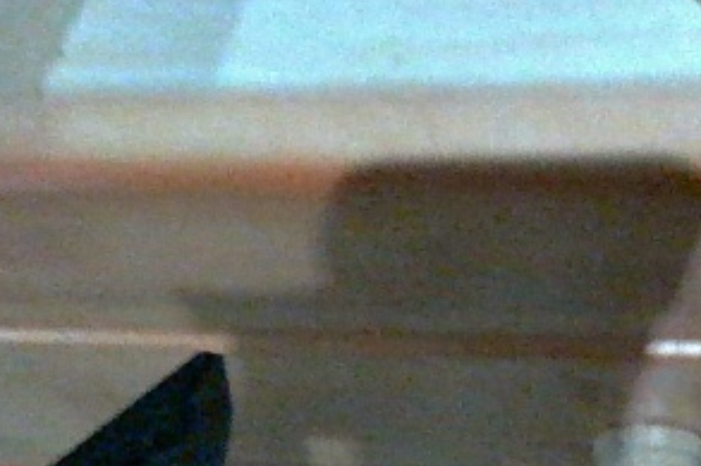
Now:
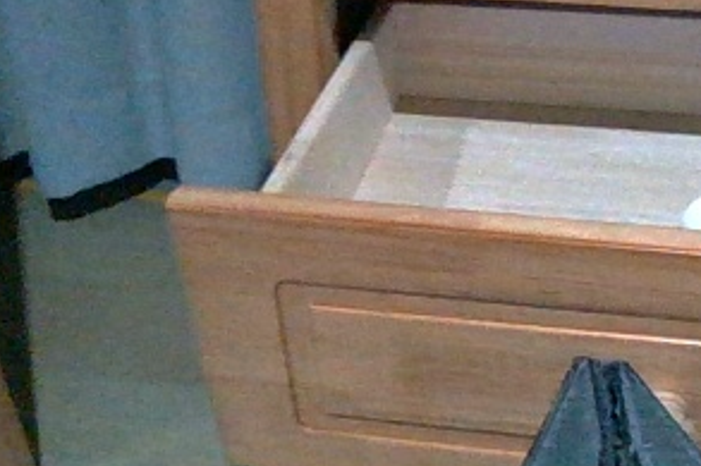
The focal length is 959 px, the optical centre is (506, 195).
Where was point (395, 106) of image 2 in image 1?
out of view
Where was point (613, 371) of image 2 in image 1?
on the gripper
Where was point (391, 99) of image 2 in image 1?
out of view
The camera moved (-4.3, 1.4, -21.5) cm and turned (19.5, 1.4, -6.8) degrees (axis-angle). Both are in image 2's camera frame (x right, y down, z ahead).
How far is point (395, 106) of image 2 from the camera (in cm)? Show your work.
In image 1: out of view, so can't triangulate
Depth by eye ≈ 57.8 cm
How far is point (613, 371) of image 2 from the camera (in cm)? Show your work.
In image 1: it moves with the camera, so can't triangulate
Depth by eye ≈ 9.7 cm
